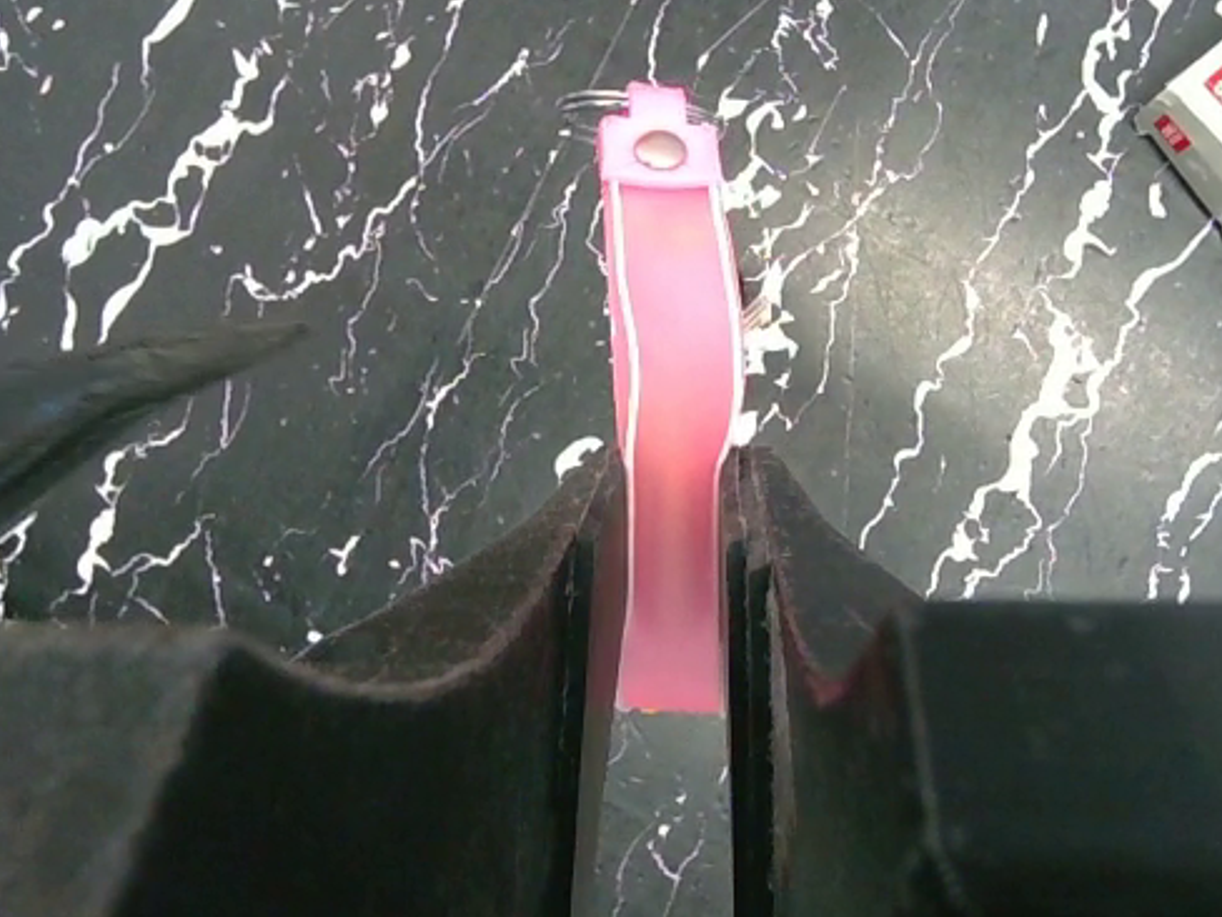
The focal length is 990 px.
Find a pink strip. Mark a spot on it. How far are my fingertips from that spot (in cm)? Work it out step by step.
Where the fingertips would meet: pixel (676, 461), depth ≈ 14.9 cm
Pink strip: pixel (669, 254), depth ≈ 15.2 cm
Ahead = object depth - fingertip depth = 15.2 - 14.9 = 0.3 cm
Right of the fingertips ≈ -0.1 cm
Down from the fingertips ≈ -3.1 cm
Distance = sqrt(ahead^2 + right^2 + down^2) = sqrt(0.3^2 + (-0.1)^2 + (-3.1)^2) = 3.1 cm
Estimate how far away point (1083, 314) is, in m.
0.329
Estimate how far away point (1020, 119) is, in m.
0.332
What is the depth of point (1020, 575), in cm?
33.1
